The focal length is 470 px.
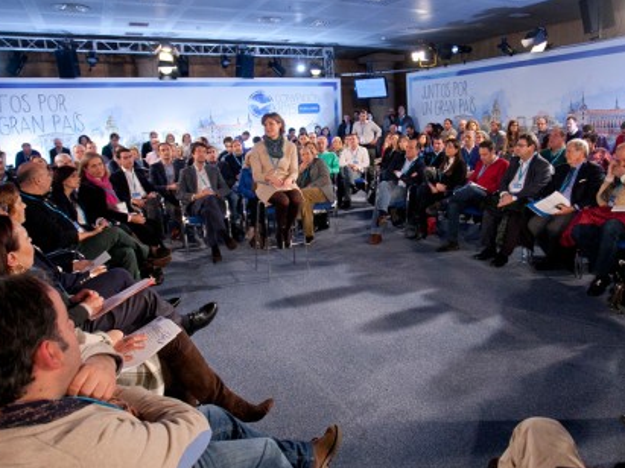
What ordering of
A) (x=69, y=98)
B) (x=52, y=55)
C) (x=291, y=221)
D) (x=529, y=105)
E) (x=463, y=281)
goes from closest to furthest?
1. (x=463, y=281)
2. (x=291, y=221)
3. (x=529, y=105)
4. (x=69, y=98)
5. (x=52, y=55)

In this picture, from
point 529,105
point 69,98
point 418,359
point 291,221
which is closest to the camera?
point 418,359

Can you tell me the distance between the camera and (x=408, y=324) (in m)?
3.50

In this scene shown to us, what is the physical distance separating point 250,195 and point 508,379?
13.8 ft

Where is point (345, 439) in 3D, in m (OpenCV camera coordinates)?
(0.17, 0.99, 2.26)

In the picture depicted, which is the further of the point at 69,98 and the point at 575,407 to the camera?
the point at 69,98

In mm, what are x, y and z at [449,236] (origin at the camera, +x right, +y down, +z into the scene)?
(1626, 28, 5433)

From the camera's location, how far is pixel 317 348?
326 cm

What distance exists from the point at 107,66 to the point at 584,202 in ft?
41.9

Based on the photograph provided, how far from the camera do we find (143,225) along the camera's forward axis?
206 inches

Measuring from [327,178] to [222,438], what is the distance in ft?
14.2

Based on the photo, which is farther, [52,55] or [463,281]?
[52,55]

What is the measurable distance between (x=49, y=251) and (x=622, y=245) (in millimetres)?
4430

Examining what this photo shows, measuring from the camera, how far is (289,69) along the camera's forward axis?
15.0 meters

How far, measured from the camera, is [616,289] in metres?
3.37

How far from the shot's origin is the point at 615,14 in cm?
770

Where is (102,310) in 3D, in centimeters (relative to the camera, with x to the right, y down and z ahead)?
(-93, 35, 225)

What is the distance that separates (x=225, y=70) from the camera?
14529 mm

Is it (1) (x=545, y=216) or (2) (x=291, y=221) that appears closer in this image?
(1) (x=545, y=216)

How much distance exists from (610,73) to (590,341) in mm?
5922

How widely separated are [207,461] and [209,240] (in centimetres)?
458

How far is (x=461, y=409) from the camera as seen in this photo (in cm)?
239

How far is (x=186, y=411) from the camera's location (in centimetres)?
121
